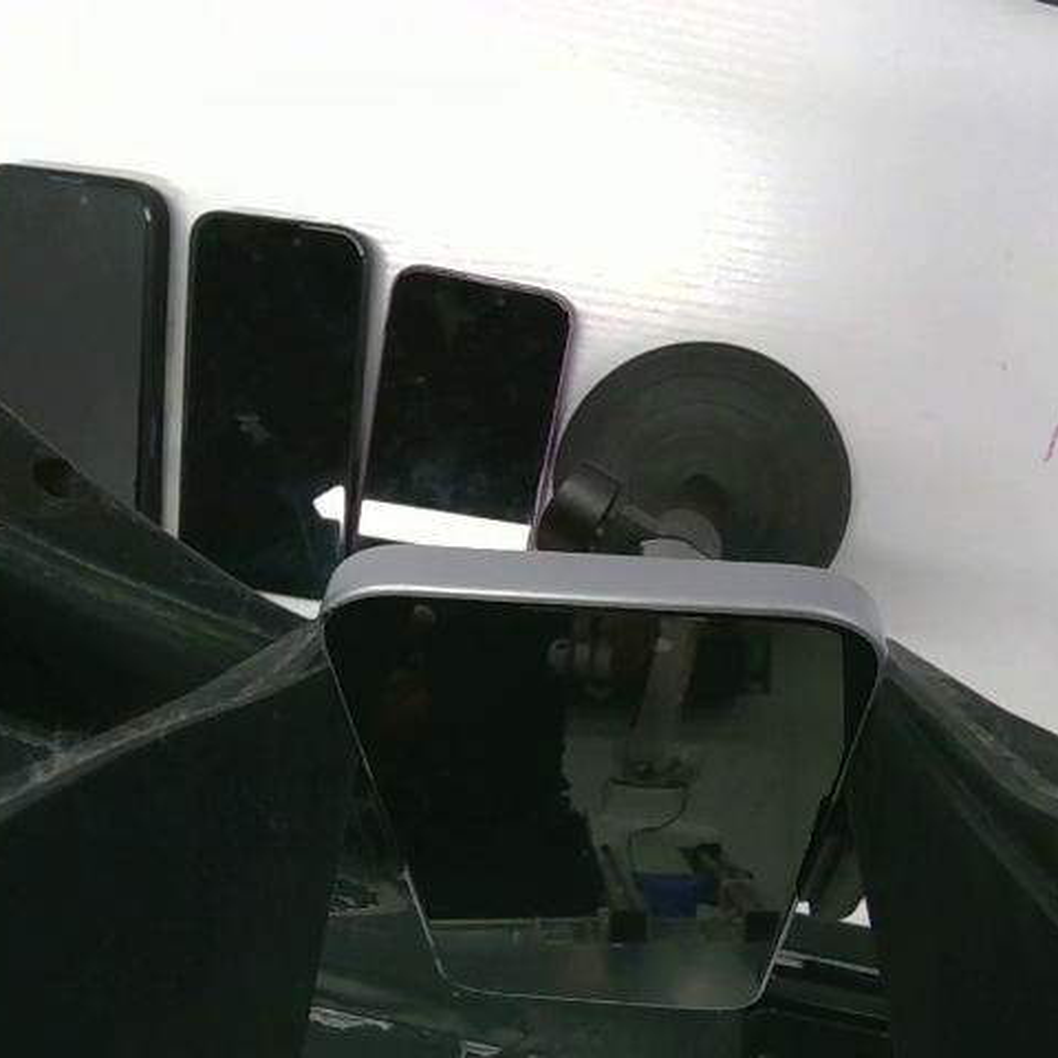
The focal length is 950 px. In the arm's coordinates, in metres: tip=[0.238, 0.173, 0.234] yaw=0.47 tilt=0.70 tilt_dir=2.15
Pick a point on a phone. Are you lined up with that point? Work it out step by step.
Phone: at (71, 236)
Spot straight below the gripper: (602, 642)
Offset right in the picture ≈ -0.227 m
Offset up in the picture ≈ 0.087 m
Picture right, in the arm's axes = (cos(yaw), sin(yaw)) = (cos(0.47), sin(0.47)) = (0.892, 0.453)
Picture up, in the arm's axes = (-sin(yaw), cos(yaw)) = (-0.453, 0.892)
Move = offset right × picture right + offset up × picture up = -0.227 × (0.892, 0.453) + 0.087 × (-0.453, 0.892) = (-0.242, -0.025) m
Goal = tip + move = (0.238, 0.173) + (-0.242, -0.025) = (-0.004, 0.148) m
Length of the move = √((-0.242)² + (-0.025)²) = 0.243 m
Lined up (within 0.02 m)? 0.243 ≥ 0.02, so no
